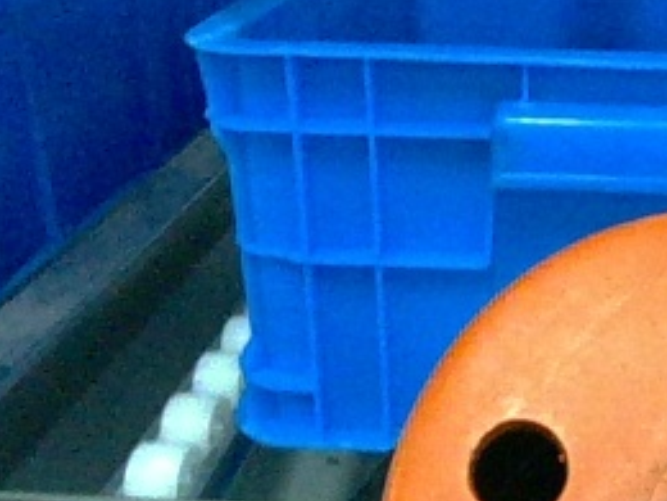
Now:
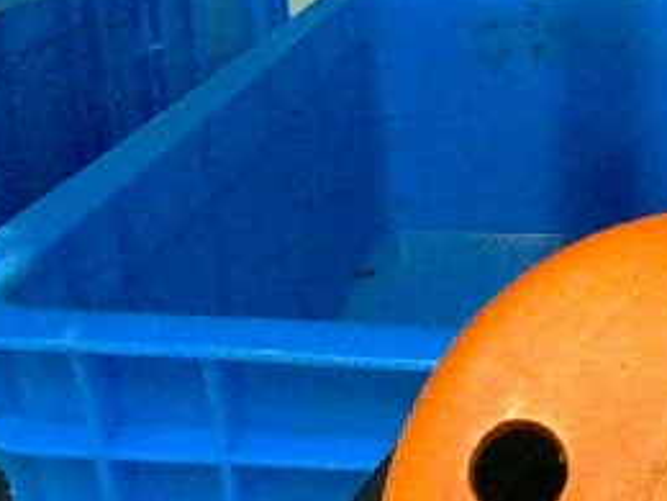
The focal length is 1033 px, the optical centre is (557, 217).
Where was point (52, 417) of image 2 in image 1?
[263, 110]
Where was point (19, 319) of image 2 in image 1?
[250, 43]
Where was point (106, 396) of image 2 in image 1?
[300, 89]
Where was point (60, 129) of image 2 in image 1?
[164, 35]
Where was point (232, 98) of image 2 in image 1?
out of view
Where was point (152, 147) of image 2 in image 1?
out of view
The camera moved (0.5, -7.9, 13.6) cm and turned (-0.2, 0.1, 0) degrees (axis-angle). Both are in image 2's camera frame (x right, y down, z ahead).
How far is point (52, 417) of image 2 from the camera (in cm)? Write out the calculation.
In image 1: (263, 110)
Lens distortion: small
Corrected for the turn = (263, 110) rotated by (0.2, -0.1, 0) degrees = (261, 106)
Parallax in y = 106 - 417 = -311 px
Pixels from centre = 106 - 217 = -111 px
Depth = (focal length * move down - pixels from centre * move ahead) / parallax = (1033 * (-7.9) - (-111) * 13.6) / (-311) = (-8160.7 - (-1509.6)) / (-311) = -6651.1 / (-311) = 21.4 cm
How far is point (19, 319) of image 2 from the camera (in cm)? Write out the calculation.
In image 1: (250, 43)
Lens distortion: small
Corrected for the turn = (250, 43) rotated by (0.2, -0.1, 0) degrees = (248, 39)
Parallax in y = 39 - 319 = -280 px
Pixels from centre = 39 - 217 = -178 px
Depth = (focal length * move down - pixels from centre * move ahead) / parallax = (1033 * (-7.9) - (-178) * 13.6) / (-280) = (-8160.7 - (-2420.8)) / (-280) = -5739.9 / (-280) = 20.5 cm
